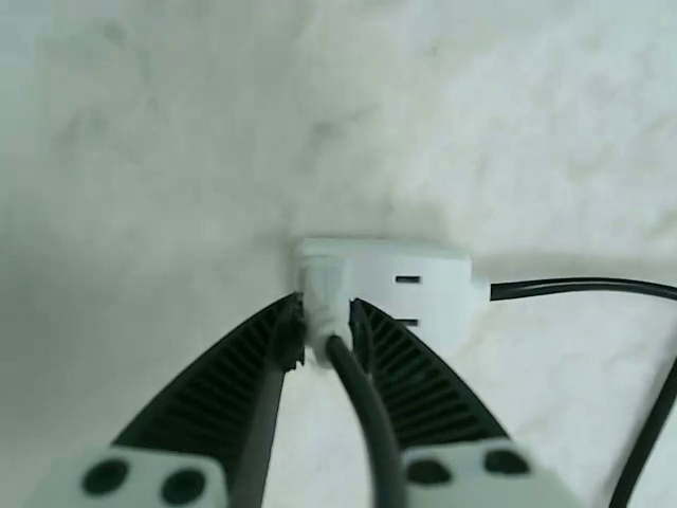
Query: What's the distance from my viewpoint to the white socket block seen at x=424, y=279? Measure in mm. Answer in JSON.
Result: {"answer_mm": 137}
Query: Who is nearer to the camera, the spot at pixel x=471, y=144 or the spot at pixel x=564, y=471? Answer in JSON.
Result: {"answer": "spot at pixel x=471, y=144"}
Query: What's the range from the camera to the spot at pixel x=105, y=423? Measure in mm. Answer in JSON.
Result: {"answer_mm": 140}
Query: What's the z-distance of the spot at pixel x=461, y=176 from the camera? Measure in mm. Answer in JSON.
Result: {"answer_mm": 137}
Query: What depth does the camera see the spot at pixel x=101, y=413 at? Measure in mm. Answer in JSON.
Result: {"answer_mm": 139}
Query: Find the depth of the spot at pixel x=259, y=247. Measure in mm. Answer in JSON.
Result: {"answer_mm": 135}
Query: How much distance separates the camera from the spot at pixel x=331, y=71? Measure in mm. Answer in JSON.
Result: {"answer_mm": 129}
